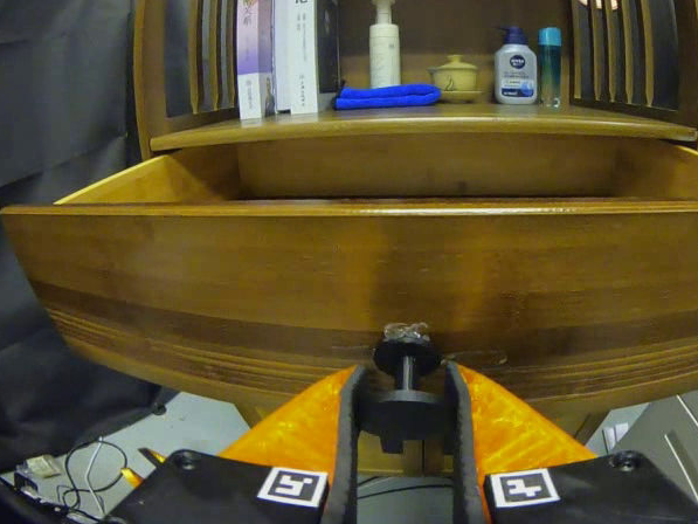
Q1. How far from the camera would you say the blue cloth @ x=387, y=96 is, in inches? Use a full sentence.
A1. The blue cloth @ x=387, y=96 is at a depth of 17.3in.

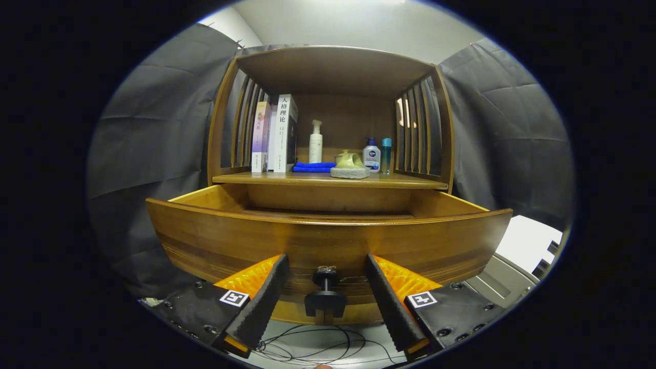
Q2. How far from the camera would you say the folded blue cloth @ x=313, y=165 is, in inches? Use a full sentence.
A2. The folded blue cloth @ x=313, y=165 is at a depth of 19.3in.

